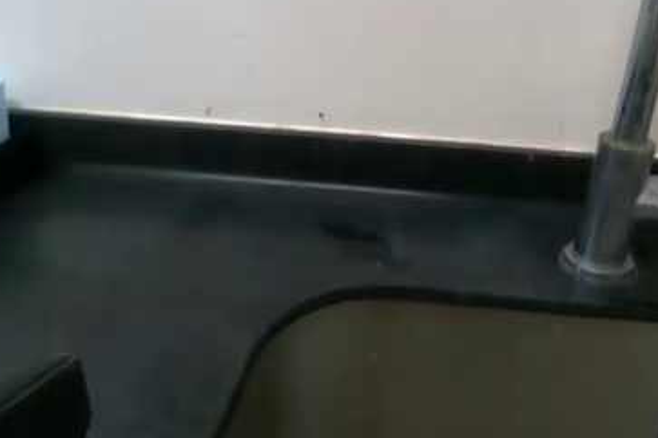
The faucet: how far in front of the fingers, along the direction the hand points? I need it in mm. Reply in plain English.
I'd say 284 mm.
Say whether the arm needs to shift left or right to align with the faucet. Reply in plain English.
I'm going with right.
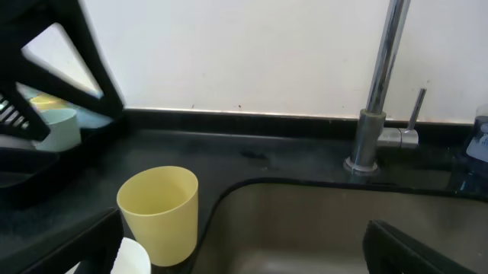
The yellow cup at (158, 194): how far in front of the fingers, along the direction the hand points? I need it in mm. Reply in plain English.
I'd say 145 mm.
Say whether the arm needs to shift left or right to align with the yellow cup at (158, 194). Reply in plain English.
I'm going with left.
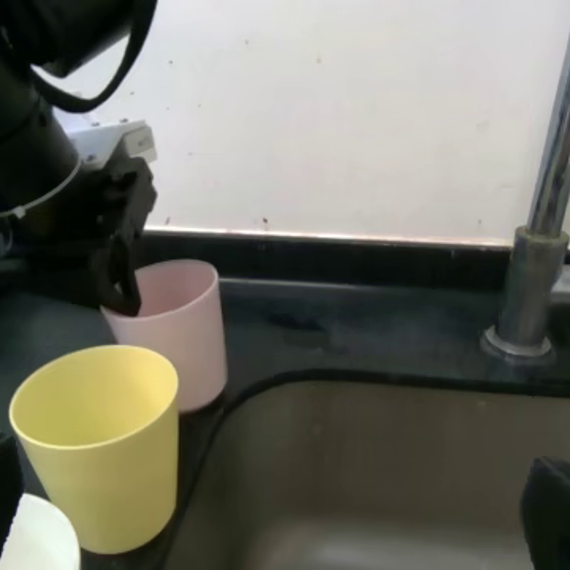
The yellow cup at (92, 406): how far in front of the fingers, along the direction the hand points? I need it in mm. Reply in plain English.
I'd say 144 mm.
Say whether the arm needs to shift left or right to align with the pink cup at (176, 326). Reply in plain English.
I'm going with left.
